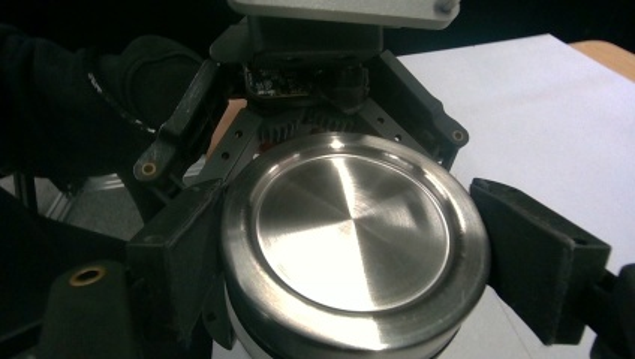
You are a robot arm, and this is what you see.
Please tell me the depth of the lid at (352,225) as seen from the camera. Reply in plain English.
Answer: That's 8.4 centimetres.
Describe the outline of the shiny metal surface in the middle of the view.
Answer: Round, like a disc
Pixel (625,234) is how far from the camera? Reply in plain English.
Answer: It's roughly 25.5 centimetres from the lens.
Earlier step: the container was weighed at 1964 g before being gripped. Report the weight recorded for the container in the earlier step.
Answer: The container was recorded at 1964 g.
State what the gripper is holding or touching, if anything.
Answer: The gripper has a round object with a shiny silver metal top between its fingers.
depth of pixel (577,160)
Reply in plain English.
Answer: Pixel (577,160) sits about 31.5 centimetres away.
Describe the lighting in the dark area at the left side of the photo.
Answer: Dim, with deep shadows
